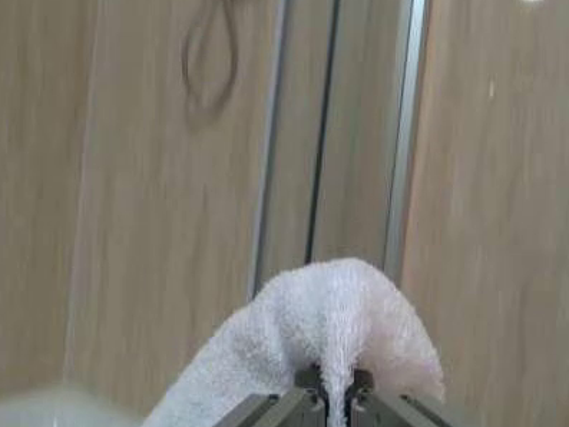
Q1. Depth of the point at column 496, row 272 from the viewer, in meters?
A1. ~0.648 meters

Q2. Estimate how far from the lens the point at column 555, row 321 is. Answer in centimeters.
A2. ~61.6 centimeters

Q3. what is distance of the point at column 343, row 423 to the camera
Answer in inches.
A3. ~7.1 inches

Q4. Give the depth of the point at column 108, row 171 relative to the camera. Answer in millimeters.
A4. ~920 millimeters

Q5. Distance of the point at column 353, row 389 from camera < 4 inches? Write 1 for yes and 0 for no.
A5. 0

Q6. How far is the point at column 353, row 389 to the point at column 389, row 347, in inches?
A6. ~1.1 inches

